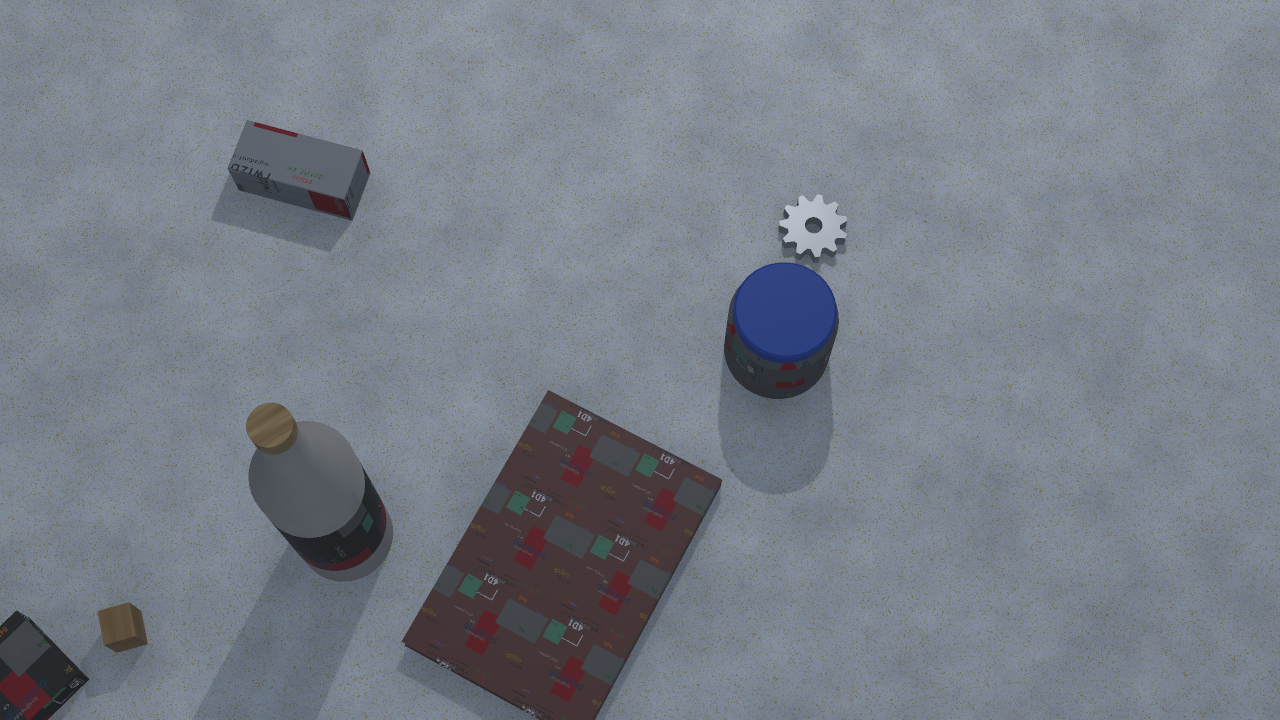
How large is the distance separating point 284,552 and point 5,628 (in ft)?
0.711

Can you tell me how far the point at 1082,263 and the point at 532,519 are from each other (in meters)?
0.511

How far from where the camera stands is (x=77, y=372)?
1438 mm

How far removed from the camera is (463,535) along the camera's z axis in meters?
1.373

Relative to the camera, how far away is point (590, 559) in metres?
1.366

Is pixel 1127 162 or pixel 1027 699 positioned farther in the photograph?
pixel 1127 162

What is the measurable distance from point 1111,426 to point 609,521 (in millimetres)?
418

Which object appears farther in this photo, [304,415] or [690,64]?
[690,64]

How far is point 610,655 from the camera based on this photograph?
1.341 m

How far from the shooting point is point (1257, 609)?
4.500ft

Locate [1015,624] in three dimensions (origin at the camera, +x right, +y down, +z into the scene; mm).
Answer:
(295, 208, 1368)

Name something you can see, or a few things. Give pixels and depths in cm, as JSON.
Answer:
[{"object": "box", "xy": [299, 170], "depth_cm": 144.8}, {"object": "gear", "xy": [817, 217], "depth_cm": 146.8}]

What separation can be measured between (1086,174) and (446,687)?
27.17 inches

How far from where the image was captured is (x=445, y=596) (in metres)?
1.357

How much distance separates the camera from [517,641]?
134.5 cm

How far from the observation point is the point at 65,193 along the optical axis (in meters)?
1.491

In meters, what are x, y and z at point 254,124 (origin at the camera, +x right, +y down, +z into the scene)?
(-0.324, -0.198, 1.462)
